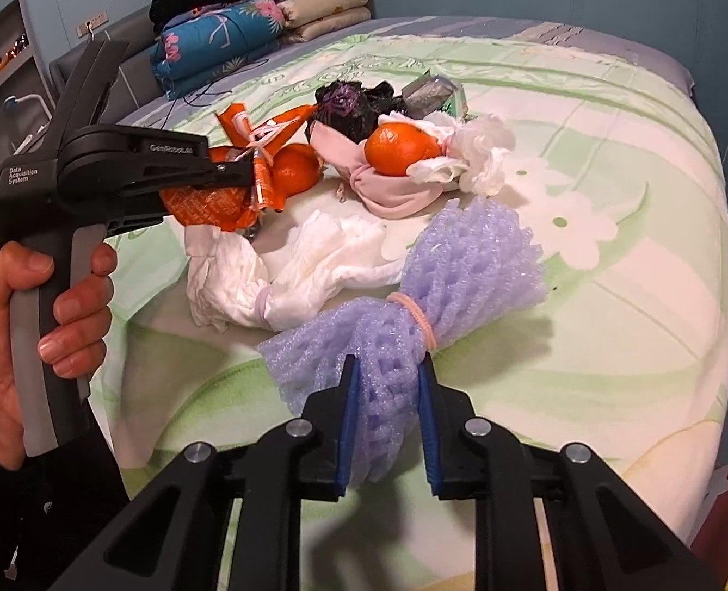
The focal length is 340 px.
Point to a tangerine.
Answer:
[400,148]

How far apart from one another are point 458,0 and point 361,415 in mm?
1947

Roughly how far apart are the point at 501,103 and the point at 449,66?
20.6 cm

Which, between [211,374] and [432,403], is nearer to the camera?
[432,403]

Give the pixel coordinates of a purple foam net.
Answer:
(443, 278)

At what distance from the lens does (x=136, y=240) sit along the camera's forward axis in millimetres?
297

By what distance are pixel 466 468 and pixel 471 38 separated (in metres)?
0.806

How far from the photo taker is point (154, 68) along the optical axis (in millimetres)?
1203

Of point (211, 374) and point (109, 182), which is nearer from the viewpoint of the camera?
point (109, 182)

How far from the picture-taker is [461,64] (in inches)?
17.07

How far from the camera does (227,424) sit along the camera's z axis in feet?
0.471

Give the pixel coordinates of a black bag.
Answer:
(356, 104)

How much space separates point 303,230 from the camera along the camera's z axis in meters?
0.157

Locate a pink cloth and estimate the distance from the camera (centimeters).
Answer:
(389, 191), 21.8 centimeters

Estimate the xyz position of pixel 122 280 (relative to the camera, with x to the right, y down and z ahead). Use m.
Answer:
(-0.237, -0.011, 0.264)

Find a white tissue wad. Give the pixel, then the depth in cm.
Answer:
(291, 273), 15.1 cm

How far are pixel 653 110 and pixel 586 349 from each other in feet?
1.140

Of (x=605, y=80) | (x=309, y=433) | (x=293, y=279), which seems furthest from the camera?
(x=605, y=80)

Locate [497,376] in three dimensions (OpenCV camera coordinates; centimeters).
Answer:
(5.4, 3.4, 12.8)

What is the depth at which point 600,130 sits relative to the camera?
0.223 m

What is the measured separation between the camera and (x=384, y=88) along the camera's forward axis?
340mm

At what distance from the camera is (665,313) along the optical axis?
0.117 metres
